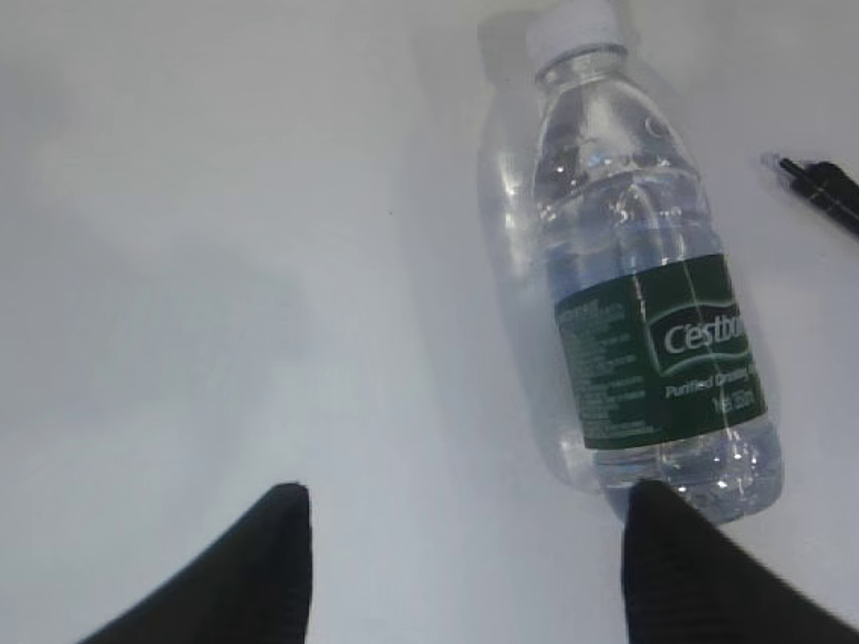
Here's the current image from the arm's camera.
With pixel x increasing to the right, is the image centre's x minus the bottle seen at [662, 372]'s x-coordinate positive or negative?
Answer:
Negative
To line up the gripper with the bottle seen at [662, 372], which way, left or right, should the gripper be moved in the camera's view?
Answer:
Right
